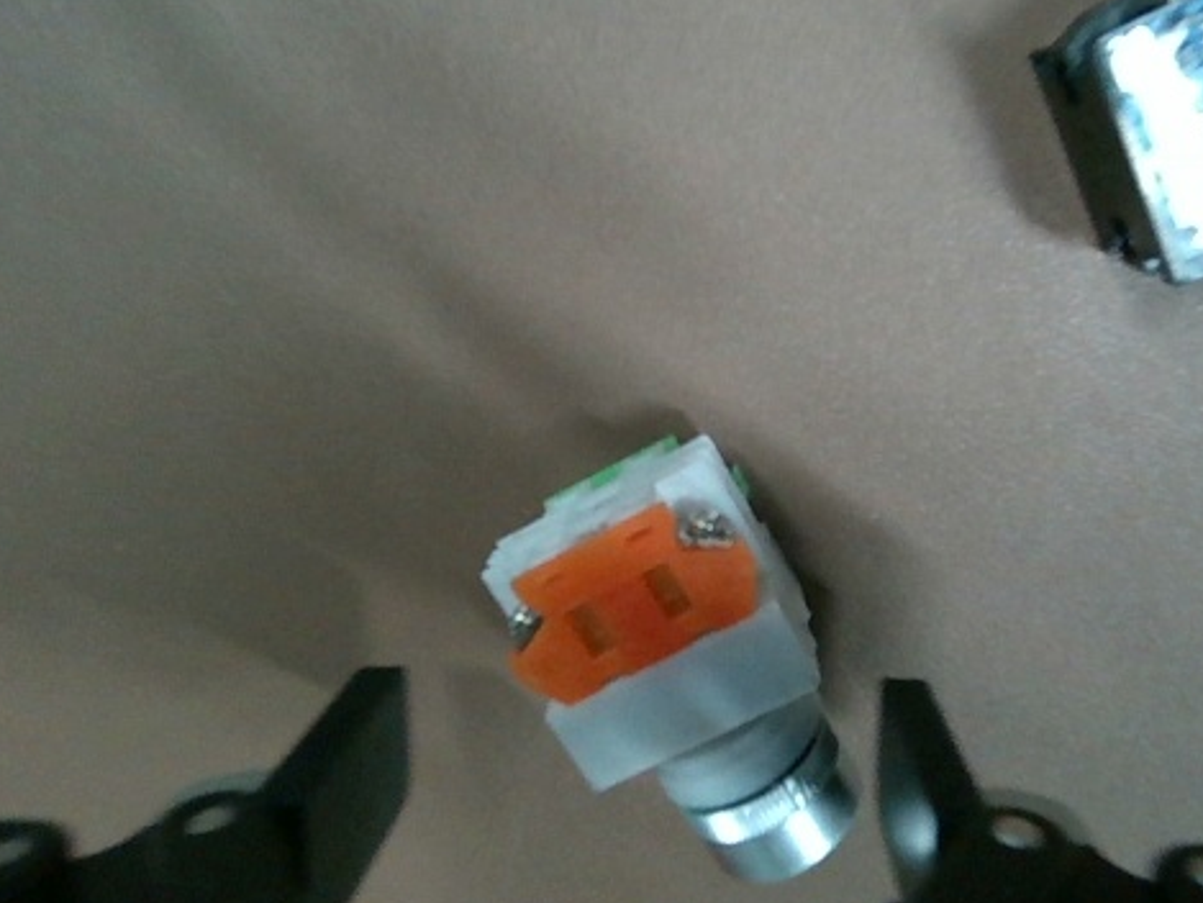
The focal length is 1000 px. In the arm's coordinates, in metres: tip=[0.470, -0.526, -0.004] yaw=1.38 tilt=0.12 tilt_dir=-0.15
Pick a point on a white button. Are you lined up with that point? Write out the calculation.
White button: at (660, 683)
Going straight down, the gripper lands at: (643, 745)
Offset right in the image ≈ 0.005 m
Offset up in the image ≈ 0.028 m
Image right, in the arm's axes = (cos(yaw), sin(yaw)) = (cos(1.38), sin(1.38)) = (0.190, 0.982)
Image up, in the arm's axes = (-sin(yaw), cos(yaw)) = (-0.982, 0.190)
Move = offset right × image right + offset up × image up = 0.005 × (0.190, 0.982) + 0.028 × (-0.982, 0.190) = (-0.027, 0.010) m
Target = tip + move = (0.470, -0.526) + (-0.027, 0.010) = (0.443, -0.516) m
Length of the move = √((-0.027)² + 0.010²) = 0.029 m
Lined up (within 0.02 m)? 0.029 ≥ 0.02, so no
